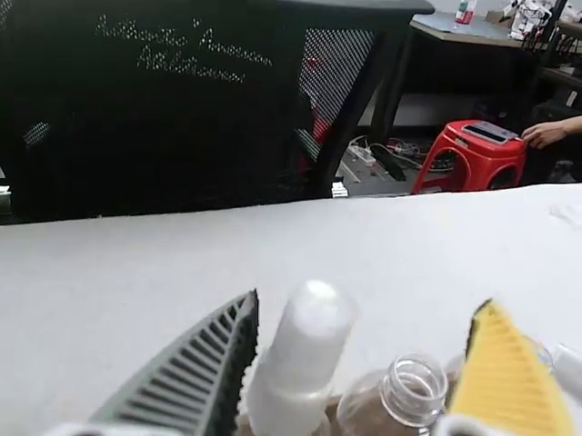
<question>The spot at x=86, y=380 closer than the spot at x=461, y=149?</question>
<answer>yep</answer>
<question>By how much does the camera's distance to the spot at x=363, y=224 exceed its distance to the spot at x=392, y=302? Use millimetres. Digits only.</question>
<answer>62</answer>
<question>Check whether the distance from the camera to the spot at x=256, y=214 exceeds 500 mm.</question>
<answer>nope</answer>
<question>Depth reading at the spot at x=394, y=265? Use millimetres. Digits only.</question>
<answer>336</answer>
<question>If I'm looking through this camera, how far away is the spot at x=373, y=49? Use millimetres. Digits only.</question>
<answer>455</answer>
